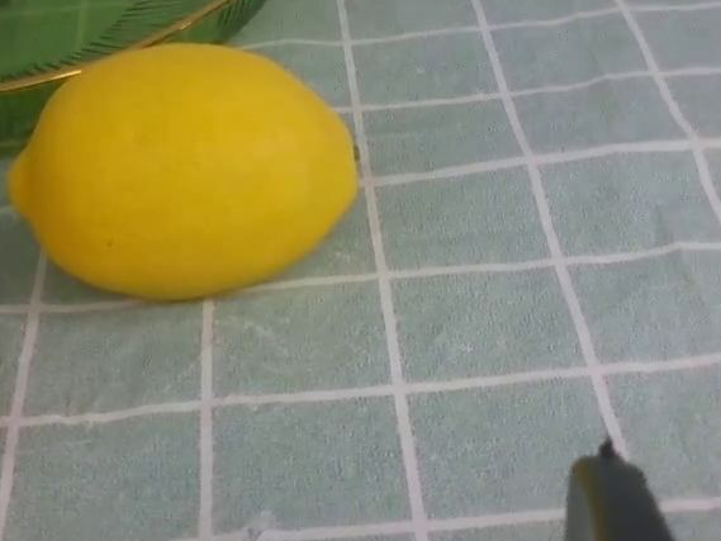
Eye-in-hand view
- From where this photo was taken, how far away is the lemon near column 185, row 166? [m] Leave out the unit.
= 0.274
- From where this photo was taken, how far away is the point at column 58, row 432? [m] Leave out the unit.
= 0.280
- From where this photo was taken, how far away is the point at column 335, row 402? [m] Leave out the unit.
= 0.283
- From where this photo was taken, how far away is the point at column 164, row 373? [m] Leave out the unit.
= 0.292
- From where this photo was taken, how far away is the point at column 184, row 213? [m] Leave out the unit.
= 0.278
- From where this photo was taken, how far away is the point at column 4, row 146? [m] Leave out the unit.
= 0.364
